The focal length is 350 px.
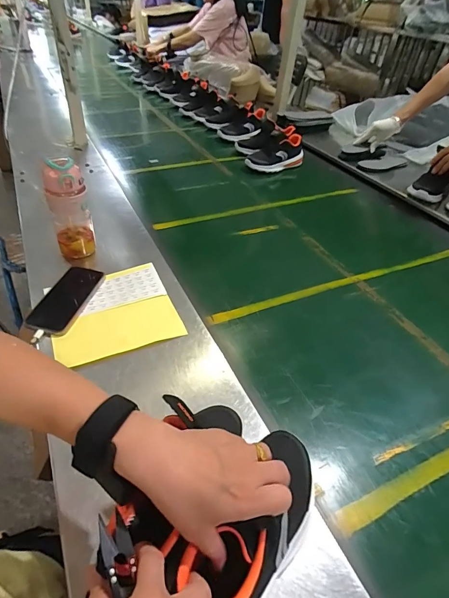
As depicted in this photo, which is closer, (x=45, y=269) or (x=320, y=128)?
(x=45, y=269)

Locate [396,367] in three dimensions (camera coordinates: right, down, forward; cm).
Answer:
(28.5, 11.2, 61.8)

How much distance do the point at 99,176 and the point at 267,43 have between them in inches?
80.10

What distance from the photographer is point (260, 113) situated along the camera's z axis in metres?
1.320

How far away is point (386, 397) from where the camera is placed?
1.892 ft

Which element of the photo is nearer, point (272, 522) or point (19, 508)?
point (272, 522)

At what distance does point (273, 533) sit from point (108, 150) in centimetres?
120.5

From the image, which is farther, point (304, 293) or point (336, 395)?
point (304, 293)

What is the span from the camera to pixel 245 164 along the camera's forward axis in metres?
1.157

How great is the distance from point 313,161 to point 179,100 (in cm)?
80.2

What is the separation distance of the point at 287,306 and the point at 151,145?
98.0cm

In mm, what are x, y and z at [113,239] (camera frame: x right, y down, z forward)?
(-258, -138, 788)

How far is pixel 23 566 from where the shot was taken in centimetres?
38.5

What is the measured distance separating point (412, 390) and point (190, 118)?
4.441 feet

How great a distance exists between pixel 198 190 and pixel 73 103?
19.88 inches

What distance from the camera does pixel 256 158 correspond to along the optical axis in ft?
3.721

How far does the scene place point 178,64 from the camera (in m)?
1.954

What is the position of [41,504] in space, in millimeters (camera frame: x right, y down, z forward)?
(-504, 563, 961)

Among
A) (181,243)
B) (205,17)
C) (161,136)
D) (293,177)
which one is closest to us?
(181,243)

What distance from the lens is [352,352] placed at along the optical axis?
633 mm

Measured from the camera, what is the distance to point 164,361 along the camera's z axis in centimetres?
54.6

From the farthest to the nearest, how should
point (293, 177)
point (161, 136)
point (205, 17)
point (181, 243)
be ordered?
point (205, 17)
point (161, 136)
point (293, 177)
point (181, 243)

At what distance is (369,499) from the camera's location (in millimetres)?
465
